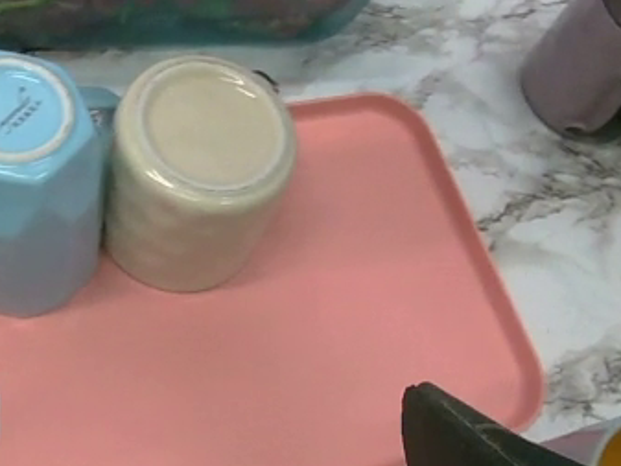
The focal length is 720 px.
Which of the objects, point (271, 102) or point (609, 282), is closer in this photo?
point (271, 102)

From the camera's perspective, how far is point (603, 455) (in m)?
0.308

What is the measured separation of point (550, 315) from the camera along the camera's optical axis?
449 mm

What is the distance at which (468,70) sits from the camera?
1.716 feet

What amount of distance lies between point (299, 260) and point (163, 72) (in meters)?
0.132

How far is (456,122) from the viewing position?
497 mm

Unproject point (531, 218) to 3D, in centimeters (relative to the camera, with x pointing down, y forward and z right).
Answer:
(-0.8, 48.0, 13.9)

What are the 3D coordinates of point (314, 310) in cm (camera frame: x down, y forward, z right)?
(4.3, 39.5, 0.2)

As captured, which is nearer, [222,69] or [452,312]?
[222,69]

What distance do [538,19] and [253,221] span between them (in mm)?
347

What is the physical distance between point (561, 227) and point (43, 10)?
339 mm

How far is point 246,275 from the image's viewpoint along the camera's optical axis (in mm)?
391

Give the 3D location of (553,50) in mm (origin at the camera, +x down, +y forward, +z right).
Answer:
(-116, 498, 155)

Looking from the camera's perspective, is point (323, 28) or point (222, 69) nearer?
point (222, 69)

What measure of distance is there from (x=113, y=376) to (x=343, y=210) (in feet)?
0.549

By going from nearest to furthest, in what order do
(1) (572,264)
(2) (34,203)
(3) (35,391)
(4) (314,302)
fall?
(2) (34,203) → (3) (35,391) → (4) (314,302) → (1) (572,264)

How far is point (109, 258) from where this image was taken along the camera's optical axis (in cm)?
36.9

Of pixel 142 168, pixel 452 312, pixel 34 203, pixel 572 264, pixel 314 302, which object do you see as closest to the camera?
pixel 34 203

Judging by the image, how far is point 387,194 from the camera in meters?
0.447

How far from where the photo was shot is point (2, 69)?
0.892 ft

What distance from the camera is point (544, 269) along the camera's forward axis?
18.28 inches

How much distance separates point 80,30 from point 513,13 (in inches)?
12.67

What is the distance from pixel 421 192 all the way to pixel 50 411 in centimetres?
25.5
